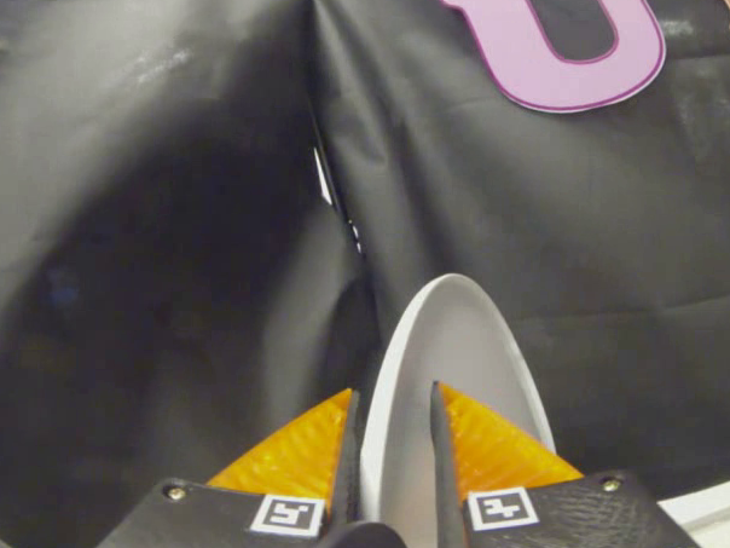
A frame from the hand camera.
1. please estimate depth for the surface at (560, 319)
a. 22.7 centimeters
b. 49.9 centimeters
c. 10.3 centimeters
b
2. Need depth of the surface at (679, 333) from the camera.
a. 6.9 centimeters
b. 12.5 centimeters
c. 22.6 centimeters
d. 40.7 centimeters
d
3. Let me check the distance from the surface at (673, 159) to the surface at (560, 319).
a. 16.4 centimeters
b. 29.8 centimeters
b
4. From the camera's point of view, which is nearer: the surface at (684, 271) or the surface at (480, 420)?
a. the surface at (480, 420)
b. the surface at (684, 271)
a
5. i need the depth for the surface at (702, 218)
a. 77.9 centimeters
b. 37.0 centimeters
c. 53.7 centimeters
b
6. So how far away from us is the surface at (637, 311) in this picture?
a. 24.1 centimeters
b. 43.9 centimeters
b
